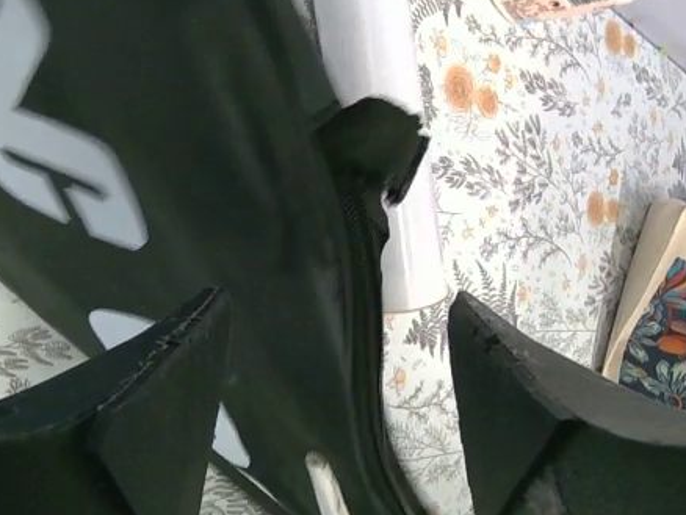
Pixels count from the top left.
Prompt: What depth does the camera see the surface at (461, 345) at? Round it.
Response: 13 cm

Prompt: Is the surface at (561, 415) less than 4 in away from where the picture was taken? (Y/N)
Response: Y

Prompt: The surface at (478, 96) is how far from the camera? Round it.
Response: 55 cm

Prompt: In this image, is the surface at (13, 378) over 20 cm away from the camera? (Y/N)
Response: Y

